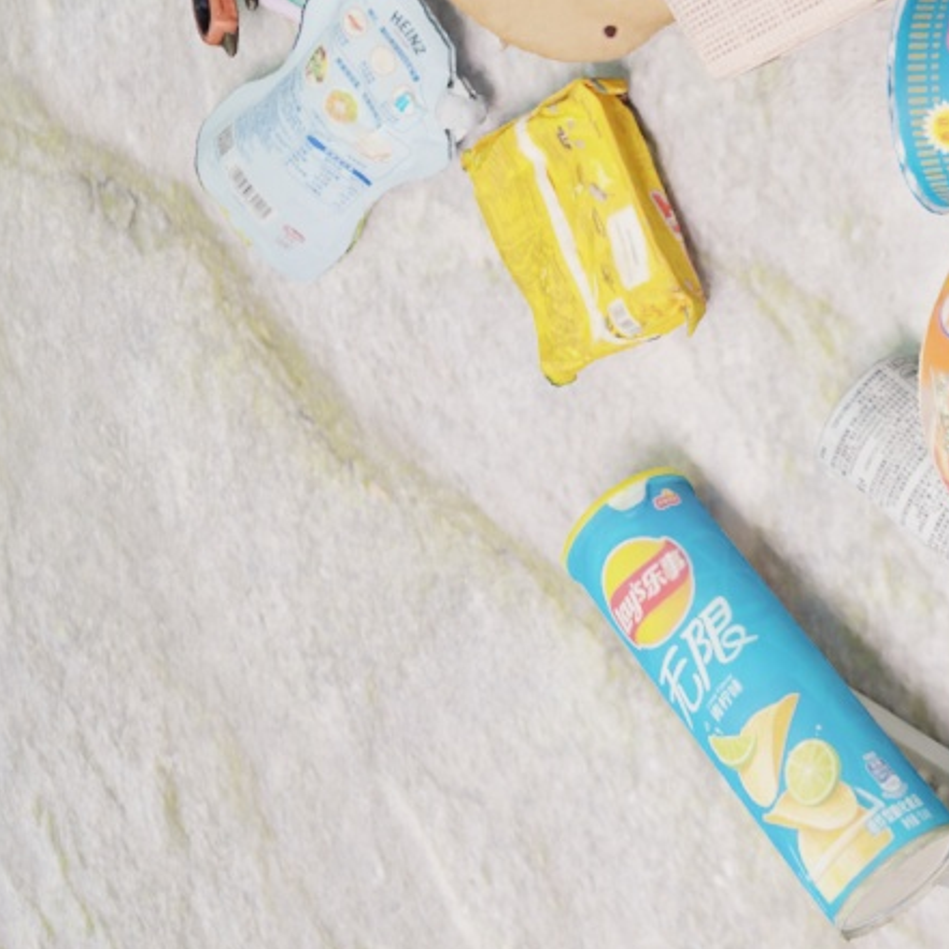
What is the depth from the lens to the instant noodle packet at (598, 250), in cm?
91.9
